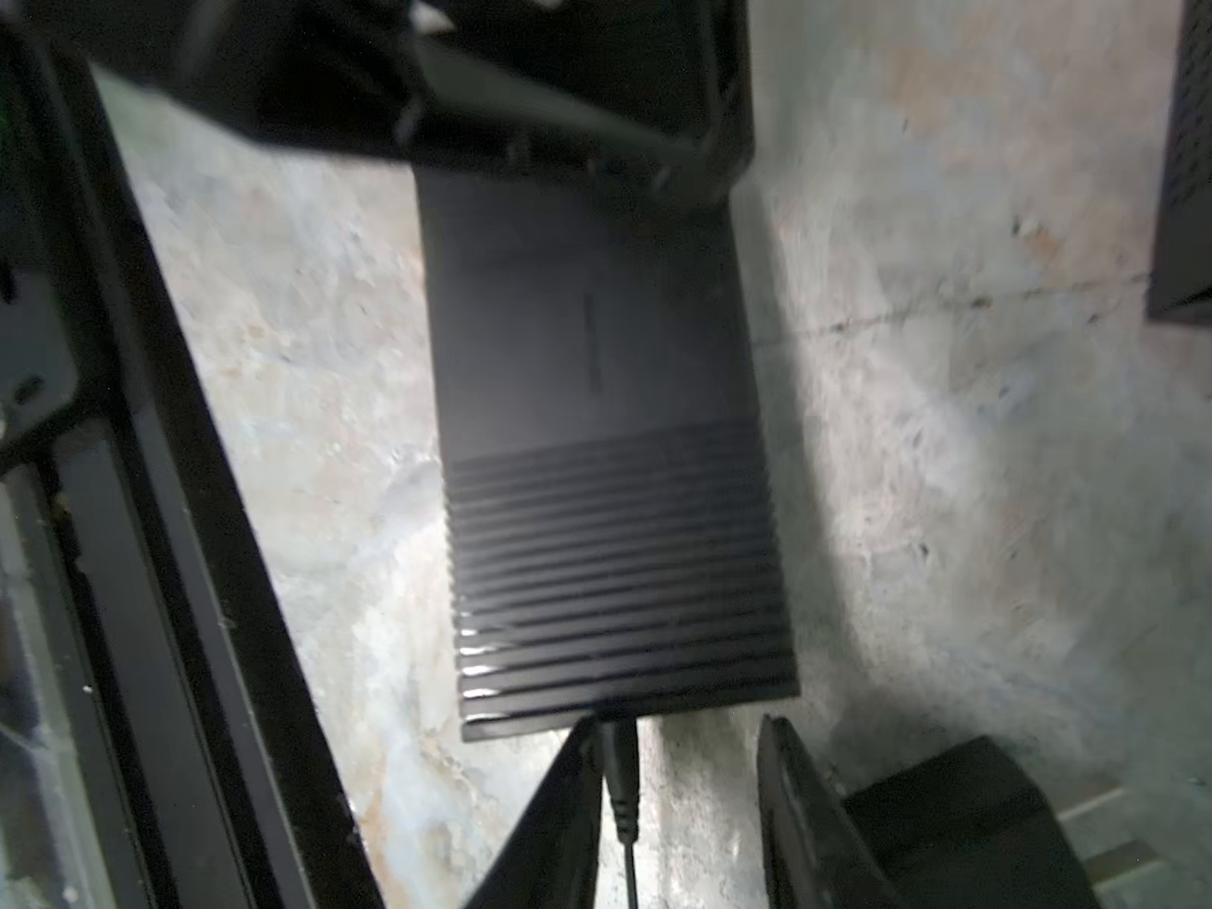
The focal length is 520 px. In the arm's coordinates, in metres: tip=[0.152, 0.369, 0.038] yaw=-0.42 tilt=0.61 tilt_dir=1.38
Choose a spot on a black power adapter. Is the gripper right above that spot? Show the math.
Black power adapter: at (978, 826)
Going straight down, the gripper lands at: (693, 689)
Offset right in the picture: about 0.053 m
Offset up in the picture: about -0.014 m
Picture right, in the arm's axes = (cos(yaw), sin(yaw)) = (cos(-0.42), sin(-0.42)) = (0.913, -0.408)
Picture up, in the arm's axes = (-sin(yaw), cos(yaw)) = (0.408, 0.913)
Move = offset right * picture right + offset up * picture up = 0.053 * (0.913, -0.408) + (-0.014) * (0.408, 0.913) = (0.043, -0.034) m
Goal = tip + move = (0.152, 0.369) + (0.043, -0.034) = (0.195, 0.335) m
Distance to move = sqrt(0.043^2 + (-0.034)^2) = 0.055 m
Lined up (within 0.02 m)? 0.055 >= 0.02, so no
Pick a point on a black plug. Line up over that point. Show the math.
Black plug: at (621, 766)
Going straight down, the gripper lands at: (693, 689)
Offset right in the picture: about -0.012 m
Offset up in the picture: about -0.008 m
Picture right, in the arm's axes = (cos(yaw), sin(yaw)) = (cos(-0.42), sin(-0.42)) = (0.913, -0.408)
Picture up, in the arm's axes = (-sin(yaw), cos(yaw)) = (0.408, 0.913)
Move = offset right * picture right + offset up * picture up = -0.012 * (0.913, -0.408) + (-0.008) * (0.408, 0.913) = (-0.014, -0.002) m
Goal = tip + move = (0.152, 0.369) + (-0.014, -0.002) = (0.138, 0.367) m
Distance to move = sqrt((-0.014)^2 + (-0.002)^2) = 0.014 m
Already lined up (within 0.02 m)? 0.014 < 0.02, so yes
